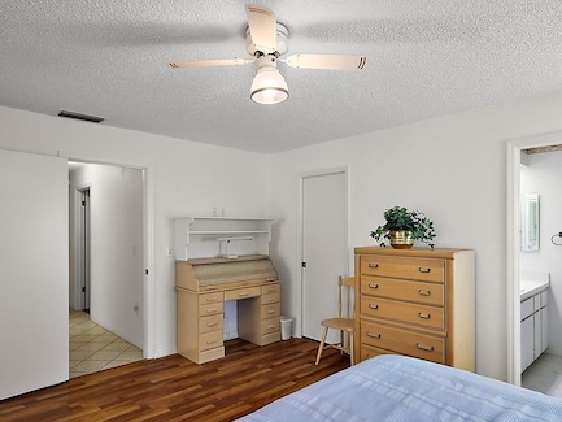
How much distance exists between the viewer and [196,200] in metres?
4.39

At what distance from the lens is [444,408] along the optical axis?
1.51 meters

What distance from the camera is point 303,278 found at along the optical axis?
4698mm

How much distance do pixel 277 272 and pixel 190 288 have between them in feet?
4.00

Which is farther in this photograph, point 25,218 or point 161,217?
point 161,217

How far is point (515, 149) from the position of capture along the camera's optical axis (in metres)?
2.97

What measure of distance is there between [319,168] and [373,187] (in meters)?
0.78

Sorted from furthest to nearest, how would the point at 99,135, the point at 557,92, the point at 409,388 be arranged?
1. the point at 99,135
2. the point at 557,92
3. the point at 409,388

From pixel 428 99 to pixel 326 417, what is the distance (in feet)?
8.22

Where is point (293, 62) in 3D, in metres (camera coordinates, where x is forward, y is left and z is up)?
(1.83, -0.06, 0.73)

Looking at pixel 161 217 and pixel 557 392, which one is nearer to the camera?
pixel 557 392

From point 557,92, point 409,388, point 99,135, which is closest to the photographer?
point 409,388

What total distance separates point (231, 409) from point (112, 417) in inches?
35.1

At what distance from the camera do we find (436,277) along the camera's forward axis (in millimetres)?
2896

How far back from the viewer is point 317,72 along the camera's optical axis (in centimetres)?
243

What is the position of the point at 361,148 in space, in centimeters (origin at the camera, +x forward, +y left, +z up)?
(406, -89, 69)

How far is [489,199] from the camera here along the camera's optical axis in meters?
3.10

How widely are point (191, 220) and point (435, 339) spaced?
263cm

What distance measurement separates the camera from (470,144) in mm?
3230

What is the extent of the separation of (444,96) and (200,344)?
325cm

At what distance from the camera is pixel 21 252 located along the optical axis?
10.1 ft

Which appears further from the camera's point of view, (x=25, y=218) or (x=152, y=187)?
(x=152, y=187)

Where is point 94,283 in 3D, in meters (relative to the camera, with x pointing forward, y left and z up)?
(5.52, 2.86, -1.12)
